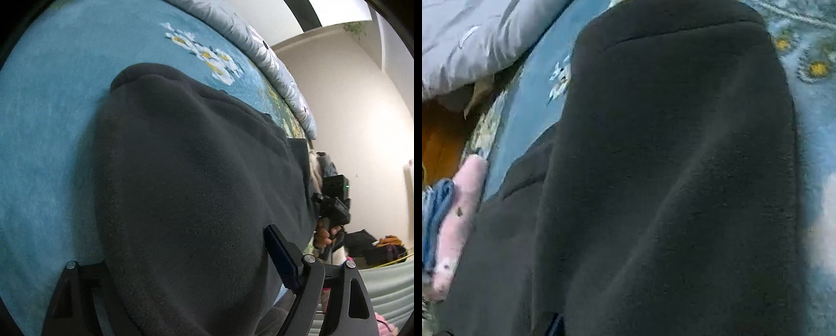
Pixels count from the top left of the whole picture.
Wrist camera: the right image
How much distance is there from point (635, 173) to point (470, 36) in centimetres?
75.9

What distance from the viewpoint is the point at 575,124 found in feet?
0.44

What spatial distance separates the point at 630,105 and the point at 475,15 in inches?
31.70

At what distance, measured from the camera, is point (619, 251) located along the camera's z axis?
111mm

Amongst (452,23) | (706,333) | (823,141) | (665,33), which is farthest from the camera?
(452,23)

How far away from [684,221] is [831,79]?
0.258 feet

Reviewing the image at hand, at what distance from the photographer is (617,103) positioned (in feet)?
0.43

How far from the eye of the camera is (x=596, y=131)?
0.13 m

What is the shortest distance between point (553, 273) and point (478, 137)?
0.82 meters

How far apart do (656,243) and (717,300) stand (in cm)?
2.3

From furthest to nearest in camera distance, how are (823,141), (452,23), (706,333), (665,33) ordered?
(452,23), (665,33), (823,141), (706,333)

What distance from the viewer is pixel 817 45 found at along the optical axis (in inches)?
5.01

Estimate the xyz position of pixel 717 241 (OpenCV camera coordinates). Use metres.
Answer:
(0.023, 0.019, 0.094)

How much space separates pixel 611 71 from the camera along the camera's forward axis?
13.5cm

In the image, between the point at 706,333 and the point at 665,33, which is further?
the point at 665,33

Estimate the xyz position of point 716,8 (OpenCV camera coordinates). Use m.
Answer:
(0.034, -0.066, 0.136)

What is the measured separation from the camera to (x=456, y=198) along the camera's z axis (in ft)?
1.86

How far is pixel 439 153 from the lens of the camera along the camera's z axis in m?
0.99

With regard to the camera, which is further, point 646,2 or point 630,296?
point 646,2

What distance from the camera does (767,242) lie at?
3.57 inches

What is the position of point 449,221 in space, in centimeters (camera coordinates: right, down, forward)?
(-29.8, 8.0, 54.7)

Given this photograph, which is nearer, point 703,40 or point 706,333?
point 706,333

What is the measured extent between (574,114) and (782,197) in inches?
3.12
